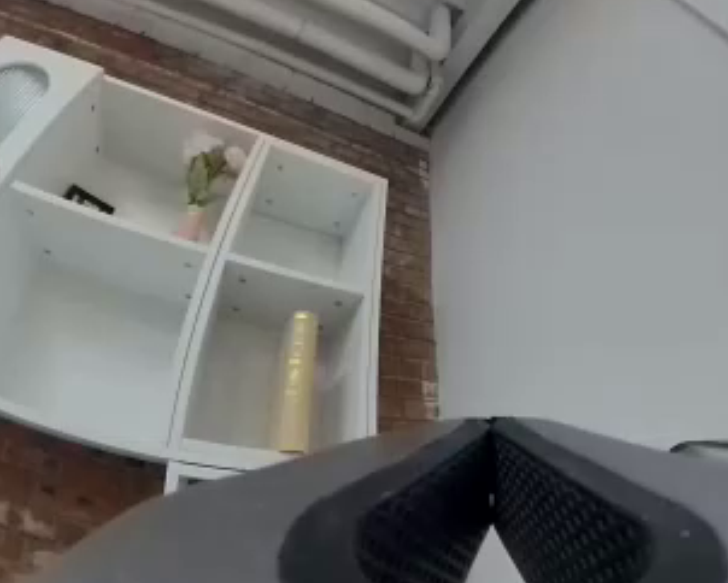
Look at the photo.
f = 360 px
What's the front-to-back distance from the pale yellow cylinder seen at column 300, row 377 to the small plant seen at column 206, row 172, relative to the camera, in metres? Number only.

0.127

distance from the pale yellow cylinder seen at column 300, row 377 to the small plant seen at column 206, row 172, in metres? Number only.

0.463

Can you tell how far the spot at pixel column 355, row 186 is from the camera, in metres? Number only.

0.876

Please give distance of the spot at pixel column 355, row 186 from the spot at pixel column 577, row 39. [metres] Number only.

0.766

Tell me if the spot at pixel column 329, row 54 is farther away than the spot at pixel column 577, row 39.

yep

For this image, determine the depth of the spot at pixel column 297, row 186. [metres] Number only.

0.890

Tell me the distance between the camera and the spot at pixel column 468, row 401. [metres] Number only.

0.918

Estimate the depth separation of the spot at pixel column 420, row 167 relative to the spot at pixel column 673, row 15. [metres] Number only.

1.112

